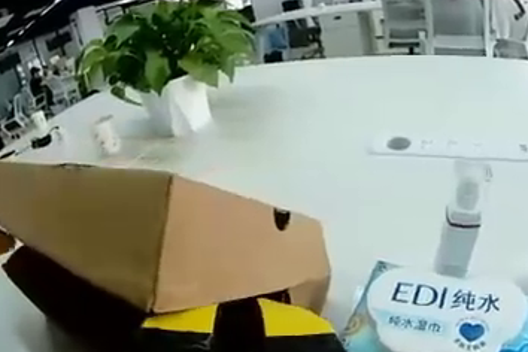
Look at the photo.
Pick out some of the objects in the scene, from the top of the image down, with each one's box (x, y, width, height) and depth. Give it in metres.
- white office chair: [0, 92, 28, 53]; 4.181 m
- white paper cup: [30, 110, 18, 26]; 1.319 m
- white paper cup: [94, 115, 27, 40]; 0.694 m
- clear spray bottle: [434, 160, 57, 117]; 0.175 m

